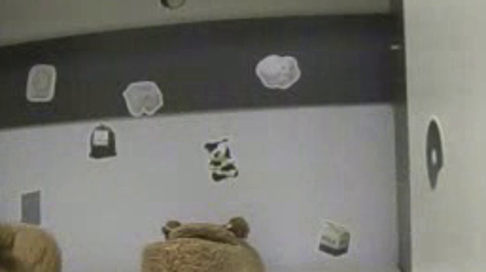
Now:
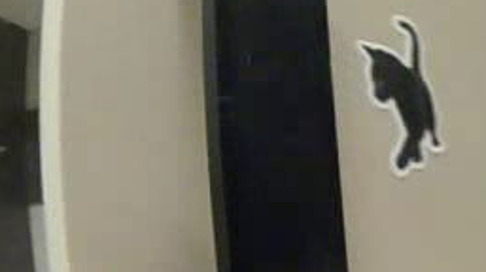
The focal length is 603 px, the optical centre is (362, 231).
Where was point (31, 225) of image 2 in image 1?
out of view
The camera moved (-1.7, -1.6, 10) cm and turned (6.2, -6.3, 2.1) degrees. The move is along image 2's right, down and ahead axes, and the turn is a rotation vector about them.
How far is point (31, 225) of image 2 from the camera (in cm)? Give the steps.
In image 1: out of view, so can't triangulate
Estimated depth ≈ 62.7 cm
